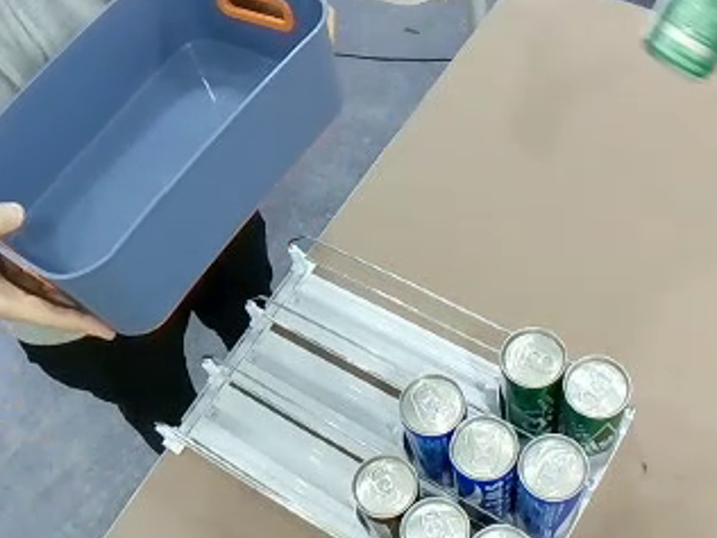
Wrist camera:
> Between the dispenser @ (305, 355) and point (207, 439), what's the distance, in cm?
Roughly 12.6 cm.
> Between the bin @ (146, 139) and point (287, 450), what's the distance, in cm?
Roughly 31.2 cm.
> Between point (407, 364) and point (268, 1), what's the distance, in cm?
Roughly 35.9 cm.
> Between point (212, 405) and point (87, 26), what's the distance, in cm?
Roughly 37.9 cm.
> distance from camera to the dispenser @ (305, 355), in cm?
Roughly 80.0 cm.
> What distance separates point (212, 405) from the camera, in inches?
Roughly 31.0 in.
